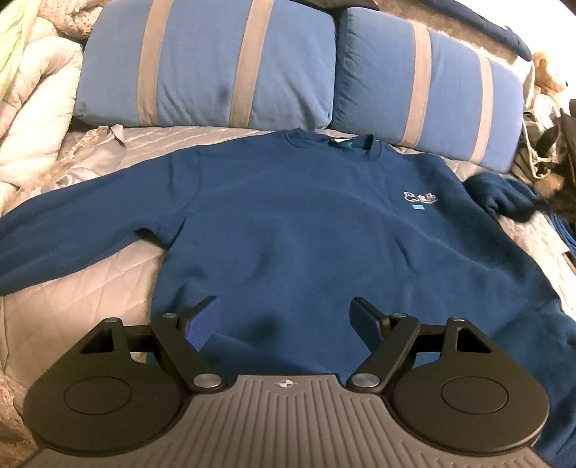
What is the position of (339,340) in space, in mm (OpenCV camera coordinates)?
(42, 77, 195)

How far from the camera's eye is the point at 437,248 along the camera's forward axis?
289mm

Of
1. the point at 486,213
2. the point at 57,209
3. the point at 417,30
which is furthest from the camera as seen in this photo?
the point at 417,30

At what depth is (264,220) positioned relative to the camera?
27.9cm

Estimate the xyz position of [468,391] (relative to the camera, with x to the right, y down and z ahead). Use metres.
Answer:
(0.046, 0.038, 0.047)

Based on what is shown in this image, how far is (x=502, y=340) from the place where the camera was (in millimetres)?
192

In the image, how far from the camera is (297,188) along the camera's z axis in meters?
0.34

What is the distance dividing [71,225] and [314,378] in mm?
346

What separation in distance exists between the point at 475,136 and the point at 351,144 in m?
0.37

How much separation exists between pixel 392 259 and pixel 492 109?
615 millimetres

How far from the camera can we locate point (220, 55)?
1.408ft

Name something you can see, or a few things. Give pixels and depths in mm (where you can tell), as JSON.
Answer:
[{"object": "white duvet", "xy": [32, 108]}, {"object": "dark blue sweatshirt", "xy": [288, 223], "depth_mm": 281}]

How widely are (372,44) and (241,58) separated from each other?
28.8cm

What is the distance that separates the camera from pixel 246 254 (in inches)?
9.70

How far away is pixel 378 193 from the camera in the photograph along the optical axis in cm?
37.7

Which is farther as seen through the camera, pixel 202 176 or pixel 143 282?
pixel 202 176

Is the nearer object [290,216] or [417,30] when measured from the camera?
[290,216]

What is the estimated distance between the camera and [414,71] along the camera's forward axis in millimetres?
469
